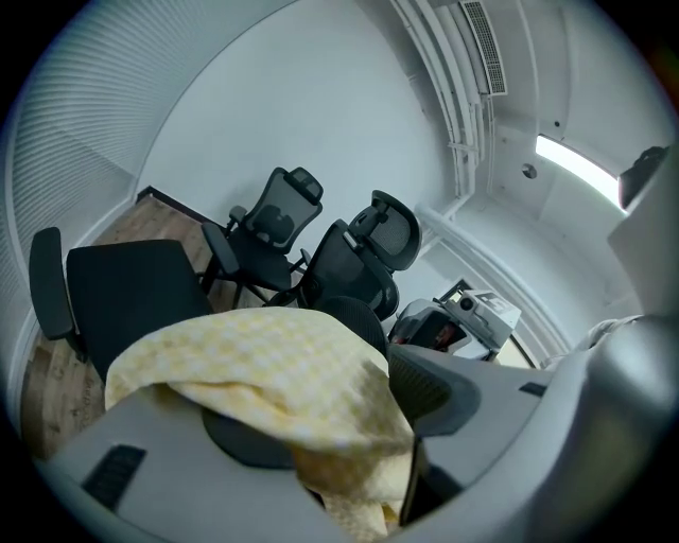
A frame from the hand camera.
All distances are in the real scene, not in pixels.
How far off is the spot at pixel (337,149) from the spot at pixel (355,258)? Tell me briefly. roughly 142 centimetres
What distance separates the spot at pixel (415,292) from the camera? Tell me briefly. Roughly 238 centimetres from the viewpoint.
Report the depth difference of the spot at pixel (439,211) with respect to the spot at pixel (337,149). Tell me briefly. The spot at pixel (439,211) is farther by 120 centimetres.
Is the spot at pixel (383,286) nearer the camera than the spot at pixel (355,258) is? yep
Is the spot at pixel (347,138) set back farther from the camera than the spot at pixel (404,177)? nope
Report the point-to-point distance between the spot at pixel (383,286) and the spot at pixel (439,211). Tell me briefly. Estimated: 293 centimetres.
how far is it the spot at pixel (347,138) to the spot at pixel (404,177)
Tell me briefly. Around 97 centimetres.
